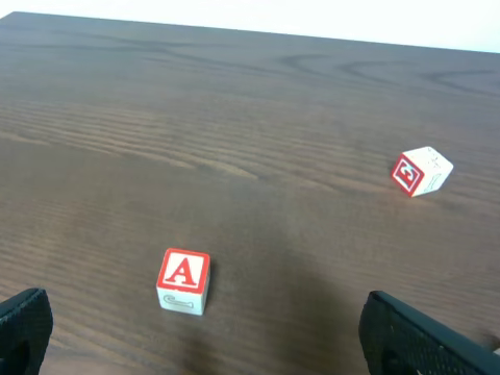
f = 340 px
Q: Can you estimate how wide the red-lettered block actually is? (Unit: inches)
A: approximately 1.7 inches
Q: Compute the depth of the red-lettered block in camera coordinates. (Unit: inches)
A: approximately 11.1 inches
